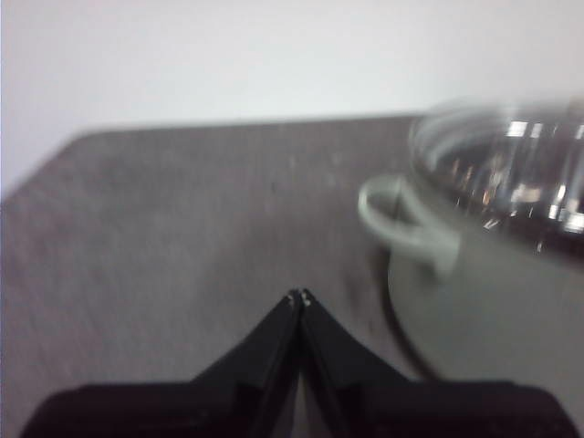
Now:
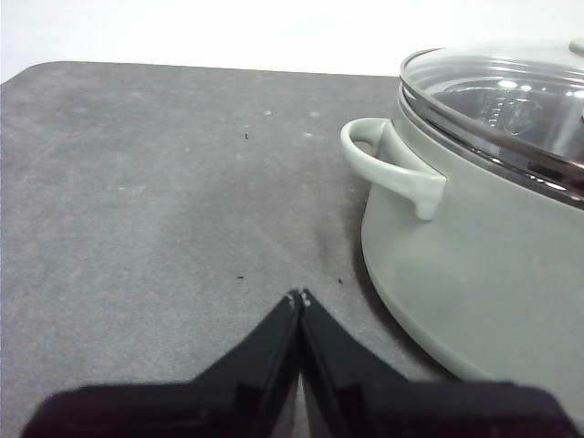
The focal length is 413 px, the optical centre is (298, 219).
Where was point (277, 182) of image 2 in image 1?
[304, 229]
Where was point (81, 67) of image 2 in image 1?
[120, 135]
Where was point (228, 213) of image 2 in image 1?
[259, 264]
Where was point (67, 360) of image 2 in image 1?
hidden
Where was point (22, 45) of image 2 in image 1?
[66, 119]
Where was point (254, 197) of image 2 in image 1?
[283, 246]
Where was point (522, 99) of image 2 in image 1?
[536, 135]
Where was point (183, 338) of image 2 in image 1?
hidden
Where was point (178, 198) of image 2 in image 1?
[212, 252]
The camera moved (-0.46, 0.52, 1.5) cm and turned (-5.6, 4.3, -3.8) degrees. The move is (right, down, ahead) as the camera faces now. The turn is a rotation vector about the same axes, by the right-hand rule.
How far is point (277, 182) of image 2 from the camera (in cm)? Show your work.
Match in image 1: (304, 229)
Lens distortion: small
Without the rotation = (304, 229) rotated by (5.6, -4.3, 3.8) degrees = (274, 188)
Parallax in y = 188 − 182 = 6 px, too small to triangulate
Estimated depth ≈ 42.0 cm
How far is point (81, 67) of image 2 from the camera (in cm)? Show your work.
Match in image 1: (120, 135)
Lens distortion: small
Without the rotation = (120, 135) rotated by (5.6, -4.3, 3.8) degrees = (84, 74)
Parallax in y = 74 − 67 = 7 px, too small to triangulate
Estimated depth ≈ 67.3 cm
